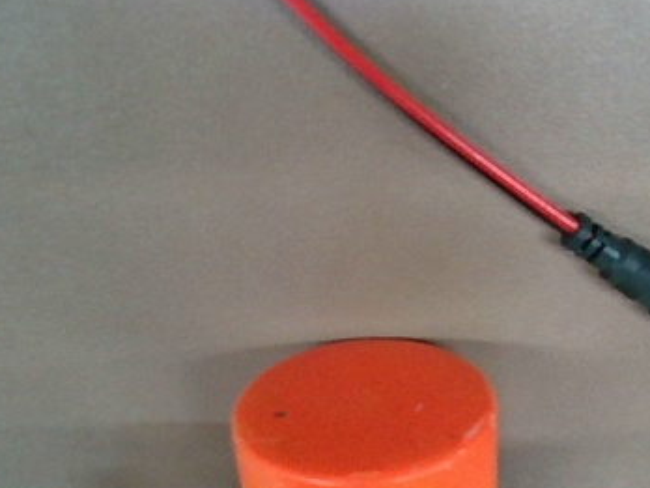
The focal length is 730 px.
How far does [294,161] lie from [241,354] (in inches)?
1.65

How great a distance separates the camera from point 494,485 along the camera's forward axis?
125mm

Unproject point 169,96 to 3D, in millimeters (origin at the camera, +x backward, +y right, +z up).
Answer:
(-133, -26, 25)

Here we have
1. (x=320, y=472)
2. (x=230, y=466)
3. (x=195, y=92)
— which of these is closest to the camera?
(x=320, y=472)

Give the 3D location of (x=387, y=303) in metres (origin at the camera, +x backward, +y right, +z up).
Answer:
(-0.144, 0.013, -0.012)

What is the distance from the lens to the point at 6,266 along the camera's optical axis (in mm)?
147

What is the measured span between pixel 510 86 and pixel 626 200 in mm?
32

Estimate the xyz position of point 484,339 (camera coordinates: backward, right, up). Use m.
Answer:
(-0.145, 0.033, -0.020)

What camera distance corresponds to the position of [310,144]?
13.4 centimetres

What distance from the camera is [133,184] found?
0.139 m

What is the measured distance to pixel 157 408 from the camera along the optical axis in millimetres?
157

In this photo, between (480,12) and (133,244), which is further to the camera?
(133,244)

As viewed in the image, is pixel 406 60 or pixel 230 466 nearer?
pixel 406 60

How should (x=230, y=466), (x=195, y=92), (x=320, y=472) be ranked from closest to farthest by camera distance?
1. (x=320, y=472)
2. (x=195, y=92)
3. (x=230, y=466)

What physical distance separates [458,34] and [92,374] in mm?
99

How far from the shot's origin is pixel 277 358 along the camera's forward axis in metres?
0.150

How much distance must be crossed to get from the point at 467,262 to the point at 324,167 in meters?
0.033

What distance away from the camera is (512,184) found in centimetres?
13.1

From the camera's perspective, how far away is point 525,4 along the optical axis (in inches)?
4.82

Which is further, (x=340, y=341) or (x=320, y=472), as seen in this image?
(x=340, y=341)

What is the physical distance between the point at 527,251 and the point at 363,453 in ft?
0.170

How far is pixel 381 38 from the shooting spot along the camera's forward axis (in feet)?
0.415

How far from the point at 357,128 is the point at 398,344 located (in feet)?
0.142
